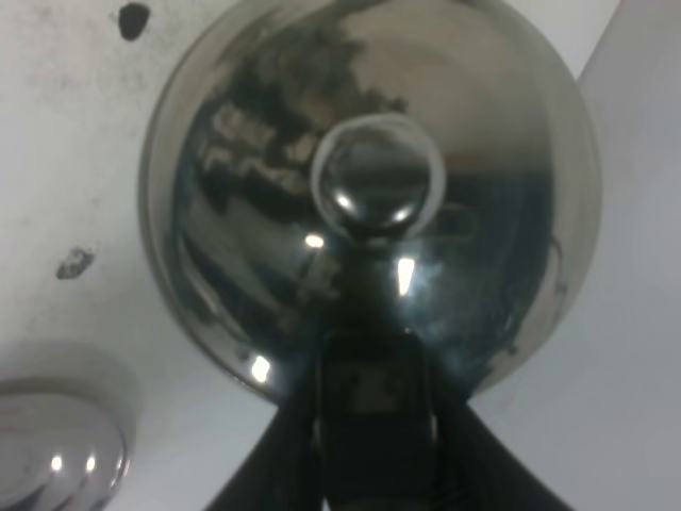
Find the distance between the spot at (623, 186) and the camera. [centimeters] 34.1
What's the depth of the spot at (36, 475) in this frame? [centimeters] 23.9
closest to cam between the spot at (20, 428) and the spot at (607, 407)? spot at (20, 428)
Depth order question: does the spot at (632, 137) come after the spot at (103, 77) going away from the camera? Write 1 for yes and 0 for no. 1
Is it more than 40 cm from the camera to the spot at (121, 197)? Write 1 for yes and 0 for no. 0
